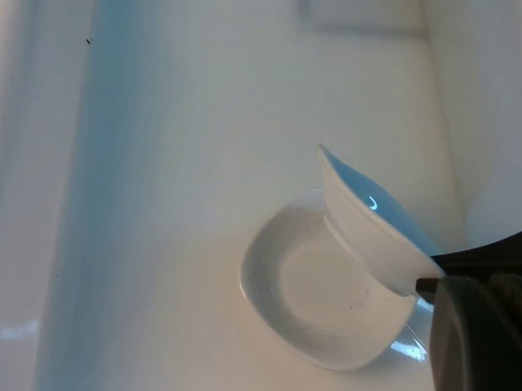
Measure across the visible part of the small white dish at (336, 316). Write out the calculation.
Actual span ≈ 13.0 cm
Opposite edges: (265, 224), (379, 355)
Apparent span = √((379 - 265)² + (355 - 224)²) = 174 px
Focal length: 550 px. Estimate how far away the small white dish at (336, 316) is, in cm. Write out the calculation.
Depth = focal length × actual span / apparent span = 550 × 13.0 / 174 = 41.1 cm
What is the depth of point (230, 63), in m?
0.53
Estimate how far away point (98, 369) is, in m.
0.39
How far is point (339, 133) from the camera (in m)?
0.50
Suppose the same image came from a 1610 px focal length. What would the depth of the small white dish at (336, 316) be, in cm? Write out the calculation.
Depth = focal length × actual span / apparent span = 1610 × 13.0 / 174 = 120.3 cm
